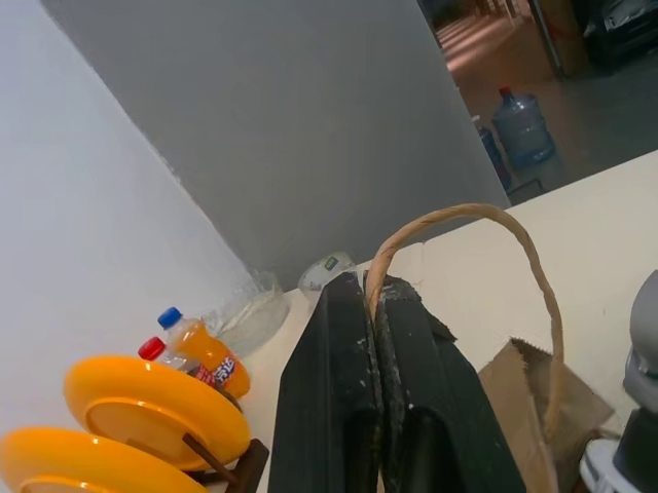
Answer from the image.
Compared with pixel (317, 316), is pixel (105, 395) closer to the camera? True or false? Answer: false
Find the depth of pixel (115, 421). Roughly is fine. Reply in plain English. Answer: Close to 39 cm.
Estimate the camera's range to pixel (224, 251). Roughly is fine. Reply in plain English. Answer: 85 cm.
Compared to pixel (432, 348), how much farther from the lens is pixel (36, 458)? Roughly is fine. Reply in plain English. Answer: Roughly 23 cm.
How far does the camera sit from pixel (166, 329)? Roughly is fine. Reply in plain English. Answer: I'd say 53 cm.
